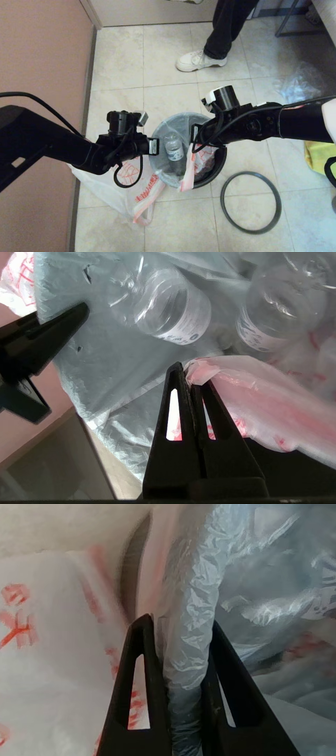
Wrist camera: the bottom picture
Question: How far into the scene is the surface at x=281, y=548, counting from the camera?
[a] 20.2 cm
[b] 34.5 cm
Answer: [a] 20.2 cm

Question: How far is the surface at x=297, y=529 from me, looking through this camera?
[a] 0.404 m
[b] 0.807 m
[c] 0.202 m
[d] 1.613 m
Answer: [c] 0.202 m

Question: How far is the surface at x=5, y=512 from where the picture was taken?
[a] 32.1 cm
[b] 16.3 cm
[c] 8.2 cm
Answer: [a] 32.1 cm

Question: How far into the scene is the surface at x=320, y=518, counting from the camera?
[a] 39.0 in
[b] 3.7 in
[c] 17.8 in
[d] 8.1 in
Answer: [d] 8.1 in

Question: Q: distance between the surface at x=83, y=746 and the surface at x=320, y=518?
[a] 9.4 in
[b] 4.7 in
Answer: [a] 9.4 in

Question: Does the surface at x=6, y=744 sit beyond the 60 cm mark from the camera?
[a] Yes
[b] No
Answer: [b] No

